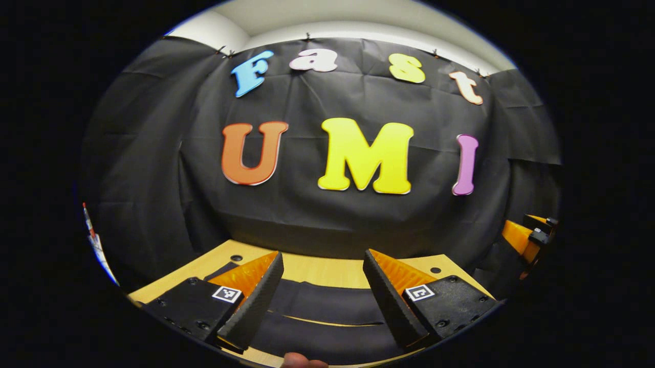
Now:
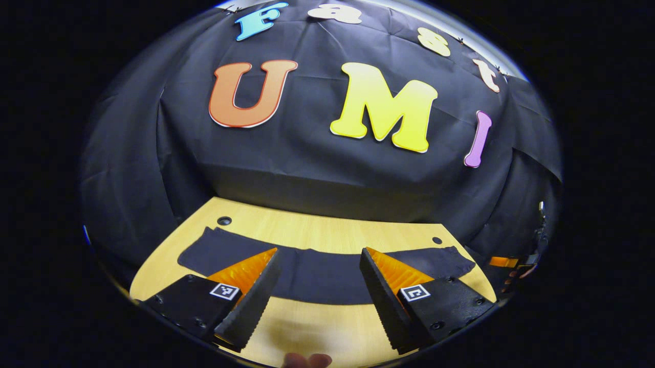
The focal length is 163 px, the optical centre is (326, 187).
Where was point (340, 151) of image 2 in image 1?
[328, 203]
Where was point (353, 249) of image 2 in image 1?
[346, 283]
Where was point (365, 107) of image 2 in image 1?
[345, 161]
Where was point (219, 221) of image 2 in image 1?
[232, 257]
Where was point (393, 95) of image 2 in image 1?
[369, 144]
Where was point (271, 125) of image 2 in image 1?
[271, 182]
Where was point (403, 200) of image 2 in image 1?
[395, 238]
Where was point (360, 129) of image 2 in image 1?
[343, 181]
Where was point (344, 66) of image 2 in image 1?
[323, 124]
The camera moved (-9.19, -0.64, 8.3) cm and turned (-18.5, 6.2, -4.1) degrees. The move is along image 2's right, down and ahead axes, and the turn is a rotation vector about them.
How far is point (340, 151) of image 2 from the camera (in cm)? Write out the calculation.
Match in image 1: (328, 203)
Lens distortion: small
Without the rotation = (328, 203) rotated by (18.5, -6.2, 4.1) degrees = (311, 149)
Disparity in x = 311 − 340 = -29 px
Pixels from centre = 311 − 326 = -15 px
Depth = (focal length × move right − pixels from centre × move ahead) ÷ disparity = (163 × (-9.19) − (-15) × 8.3) ÷ (-29) = (-1497.97 − (-124.5)) ÷ (-29) = -1373.47 ÷ (-29) = 47.4 cm
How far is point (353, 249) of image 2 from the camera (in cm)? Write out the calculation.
Match in image 1: (346, 283)
Lens distortion: too large to triangulate
Estimated depth ≈ 46.6 cm
